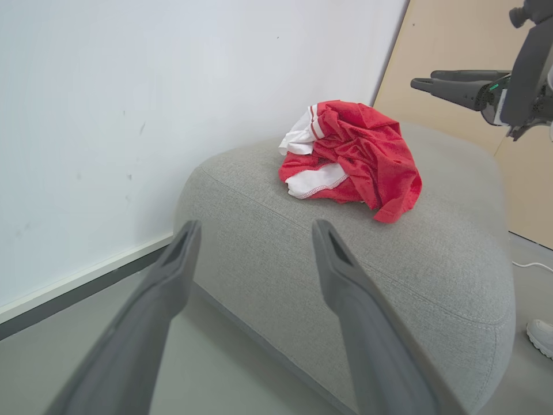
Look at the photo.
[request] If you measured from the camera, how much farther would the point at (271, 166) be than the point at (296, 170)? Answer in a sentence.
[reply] The depth of the point at (271, 166) minus the depth of the point at (296, 170) comes out to 0.066 meters.
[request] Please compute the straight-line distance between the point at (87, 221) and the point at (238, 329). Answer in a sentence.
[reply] Between the point at (87, 221) and the point at (238, 329), the distance is 0.377 meters.
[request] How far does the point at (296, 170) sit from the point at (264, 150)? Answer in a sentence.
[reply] In the real scene, the point at (264, 150) and the point at (296, 170) are separated by 0.141 meters, point to point.
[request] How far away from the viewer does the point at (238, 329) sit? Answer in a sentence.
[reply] The distance between the lens and the point at (238, 329) is 0.590 meters.
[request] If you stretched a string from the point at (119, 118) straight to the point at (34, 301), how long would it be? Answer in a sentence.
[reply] The point at (34, 301) lies at a distance from the point at (119, 118) of about 0.372 meters.
